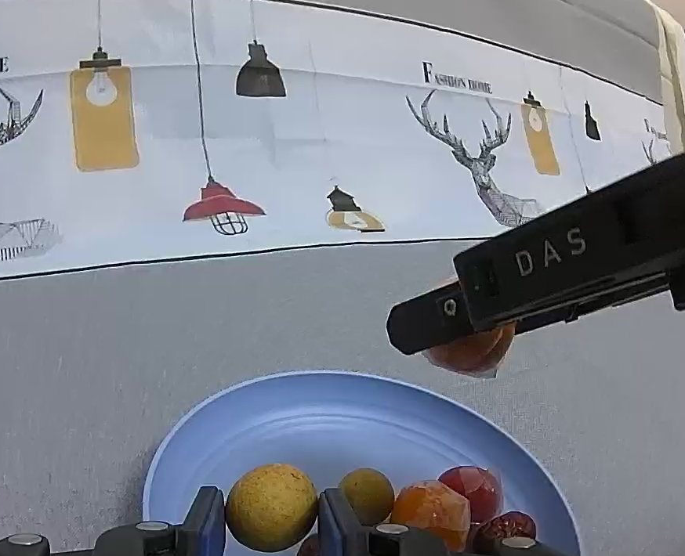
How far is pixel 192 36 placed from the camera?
0.555 m

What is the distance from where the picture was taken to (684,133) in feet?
3.919

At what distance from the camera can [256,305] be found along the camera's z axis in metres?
0.421

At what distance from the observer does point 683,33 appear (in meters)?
1.138

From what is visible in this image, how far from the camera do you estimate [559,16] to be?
2.893 feet

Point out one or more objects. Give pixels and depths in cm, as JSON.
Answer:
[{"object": "bedsheet", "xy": [150, 149], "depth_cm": 52.8}, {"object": "blue plate", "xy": [214, 432], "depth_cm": 26.6}, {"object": "yellow fruit", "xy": [271, 507], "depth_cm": 13.2}]

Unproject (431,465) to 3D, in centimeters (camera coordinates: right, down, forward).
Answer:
(4.8, 9.7, 29.3)

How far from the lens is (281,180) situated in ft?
1.936

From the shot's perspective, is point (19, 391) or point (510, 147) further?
point (510, 147)

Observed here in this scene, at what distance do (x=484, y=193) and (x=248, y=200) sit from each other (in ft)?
1.078

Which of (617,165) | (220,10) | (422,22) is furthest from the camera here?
(617,165)

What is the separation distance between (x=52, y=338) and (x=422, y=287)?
0.302 m

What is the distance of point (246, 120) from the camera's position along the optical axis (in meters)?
0.582

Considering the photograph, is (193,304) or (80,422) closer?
(80,422)

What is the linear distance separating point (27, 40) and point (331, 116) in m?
0.333

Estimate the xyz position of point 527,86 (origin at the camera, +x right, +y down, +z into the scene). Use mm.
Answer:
(286, -298, 833)

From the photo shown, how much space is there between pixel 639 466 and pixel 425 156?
46.6cm

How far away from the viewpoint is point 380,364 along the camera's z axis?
38.4 centimetres
